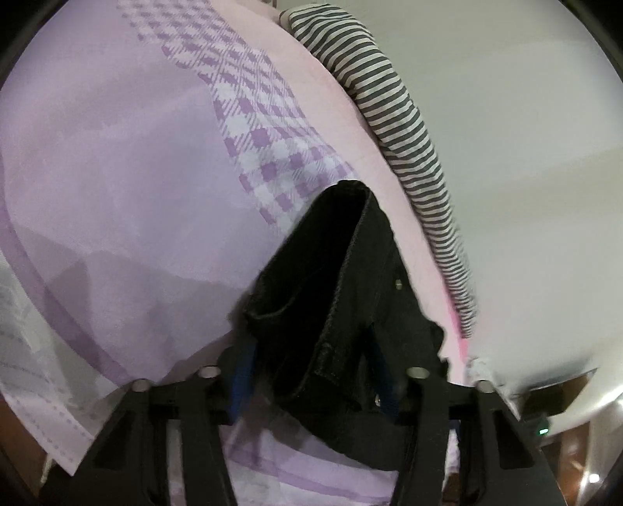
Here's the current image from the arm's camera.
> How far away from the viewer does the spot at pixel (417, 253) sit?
Maybe 15.1 in.
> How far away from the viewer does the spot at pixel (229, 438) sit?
Maybe 3.4 in.
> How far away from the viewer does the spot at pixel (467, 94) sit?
Maybe 13.6 in.
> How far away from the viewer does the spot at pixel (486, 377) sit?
Maybe 34.1 in.
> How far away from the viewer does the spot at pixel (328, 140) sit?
Maybe 9.0 in.
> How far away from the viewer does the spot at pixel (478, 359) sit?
Maybe 34.1 in.
